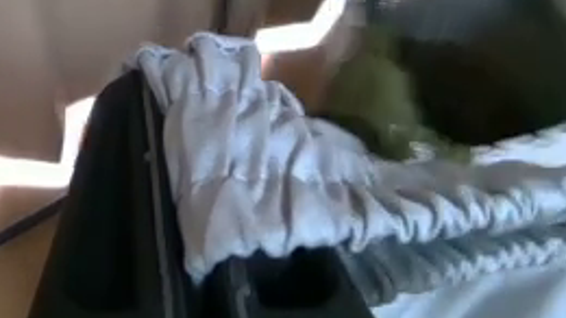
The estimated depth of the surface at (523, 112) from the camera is 1174 millimeters.
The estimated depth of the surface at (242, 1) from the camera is 1167 millimeters.
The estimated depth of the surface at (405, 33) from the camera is 1187 millimeters.
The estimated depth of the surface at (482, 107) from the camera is 1229 millimeters.
